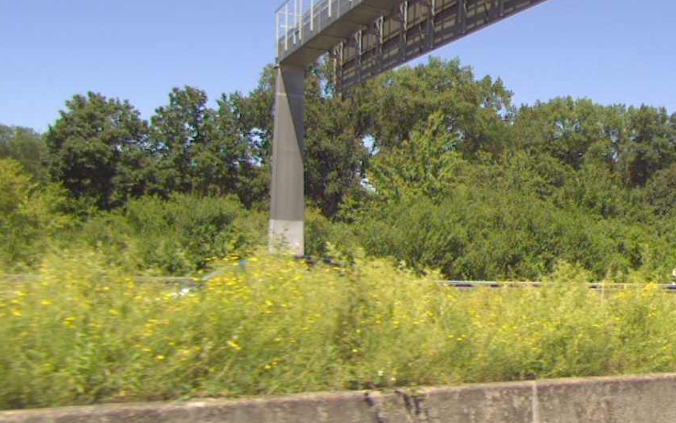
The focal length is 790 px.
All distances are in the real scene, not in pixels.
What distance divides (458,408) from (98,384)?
184 cm

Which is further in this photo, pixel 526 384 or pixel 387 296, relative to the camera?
pixel 387 296

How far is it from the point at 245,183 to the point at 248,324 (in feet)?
204

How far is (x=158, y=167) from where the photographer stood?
63.4 meters

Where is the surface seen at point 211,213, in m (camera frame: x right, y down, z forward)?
(-4.22, 0.11, 28.07)

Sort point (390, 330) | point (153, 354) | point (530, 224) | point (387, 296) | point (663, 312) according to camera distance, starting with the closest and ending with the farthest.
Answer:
point (153, 354) → point (390, 330) → point (387, 296) → point (663, 312) → point (530, 224)

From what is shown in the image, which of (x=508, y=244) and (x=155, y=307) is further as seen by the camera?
(x=508, y=244)

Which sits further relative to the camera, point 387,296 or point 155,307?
point 387,296

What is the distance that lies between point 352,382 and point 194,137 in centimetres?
6442

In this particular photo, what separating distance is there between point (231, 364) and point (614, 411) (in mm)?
2321

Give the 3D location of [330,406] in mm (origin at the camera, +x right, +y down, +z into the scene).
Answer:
(-34, 954, 4006)

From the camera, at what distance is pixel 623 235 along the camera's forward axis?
3664 centimetres

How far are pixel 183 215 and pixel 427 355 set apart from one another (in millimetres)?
23438

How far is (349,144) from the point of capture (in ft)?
210

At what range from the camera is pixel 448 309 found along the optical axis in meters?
4.57

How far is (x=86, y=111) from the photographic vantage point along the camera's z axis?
64.1m

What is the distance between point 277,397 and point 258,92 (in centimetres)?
6159

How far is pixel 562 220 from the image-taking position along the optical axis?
106 ft

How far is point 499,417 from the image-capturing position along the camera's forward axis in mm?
4324

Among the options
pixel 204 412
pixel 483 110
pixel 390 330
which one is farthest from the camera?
pixel 483 110

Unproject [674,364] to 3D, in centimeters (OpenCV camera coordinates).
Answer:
(230, 101, 510)

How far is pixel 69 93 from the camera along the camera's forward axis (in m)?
67.3

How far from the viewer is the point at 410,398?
4130 millimetres
